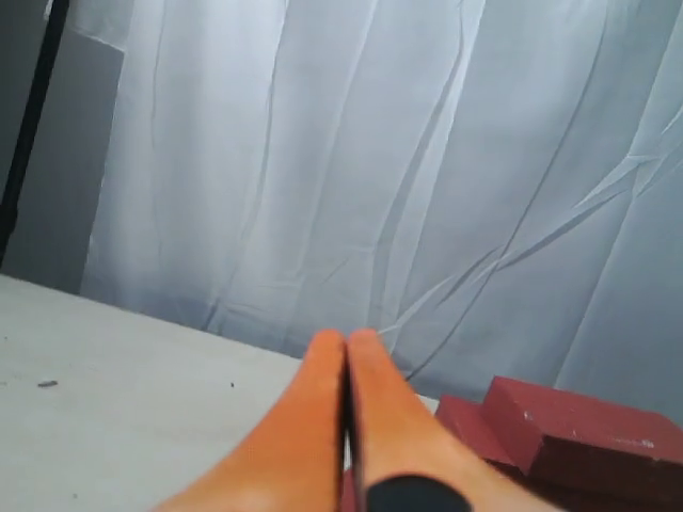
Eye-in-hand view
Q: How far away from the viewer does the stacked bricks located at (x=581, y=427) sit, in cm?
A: 53.4 centimetres
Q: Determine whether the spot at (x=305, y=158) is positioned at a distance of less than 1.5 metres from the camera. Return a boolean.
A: True
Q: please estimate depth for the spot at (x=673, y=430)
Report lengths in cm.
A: 60.3 centimetres
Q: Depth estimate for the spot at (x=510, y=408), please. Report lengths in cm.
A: 55.4 centimetres
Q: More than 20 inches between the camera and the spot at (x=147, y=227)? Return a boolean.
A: True
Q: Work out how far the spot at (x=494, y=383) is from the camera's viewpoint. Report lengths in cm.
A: 59.5 centimetres
